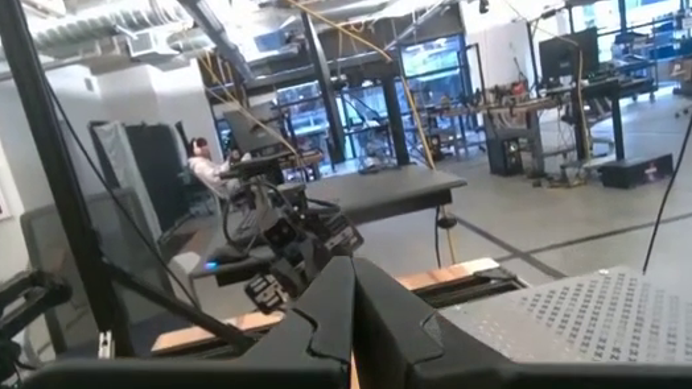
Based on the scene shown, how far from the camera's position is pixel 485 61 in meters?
5.262

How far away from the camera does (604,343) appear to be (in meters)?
0.380

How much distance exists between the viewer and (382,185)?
4.431 ft

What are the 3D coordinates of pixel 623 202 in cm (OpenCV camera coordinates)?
(236.9, 6.9, 378.9)

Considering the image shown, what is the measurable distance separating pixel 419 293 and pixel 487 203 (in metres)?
3.935

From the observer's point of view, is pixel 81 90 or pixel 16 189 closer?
pixel 16 189

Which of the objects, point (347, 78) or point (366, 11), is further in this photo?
point (366, 11)

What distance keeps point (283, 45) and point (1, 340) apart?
5.131 metres

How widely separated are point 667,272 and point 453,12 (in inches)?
152.82

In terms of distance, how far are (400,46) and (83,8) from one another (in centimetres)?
349.3

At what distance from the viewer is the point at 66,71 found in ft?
16.160

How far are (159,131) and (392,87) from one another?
4.538 metres

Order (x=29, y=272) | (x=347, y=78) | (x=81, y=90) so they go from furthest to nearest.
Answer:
(x=81, y=90)
(x=347, y=78)
(x=29, y=272)

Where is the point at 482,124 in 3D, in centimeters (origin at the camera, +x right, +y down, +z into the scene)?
(168.4, -86.6, 542.8)

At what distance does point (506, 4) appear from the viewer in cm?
511.3

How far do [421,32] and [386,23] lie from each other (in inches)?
17.95

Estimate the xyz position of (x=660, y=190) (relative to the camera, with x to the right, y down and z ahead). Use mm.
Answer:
(2752, -34, 3903)

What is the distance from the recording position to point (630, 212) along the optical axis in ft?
11.564

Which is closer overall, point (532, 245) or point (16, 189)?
point (532, 245)

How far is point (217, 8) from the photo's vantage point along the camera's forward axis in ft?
14.784

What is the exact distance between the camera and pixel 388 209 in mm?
1175

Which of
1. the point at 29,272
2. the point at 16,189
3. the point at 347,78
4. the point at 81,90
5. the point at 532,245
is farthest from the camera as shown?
the point at 81,90

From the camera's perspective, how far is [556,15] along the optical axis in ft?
16.379
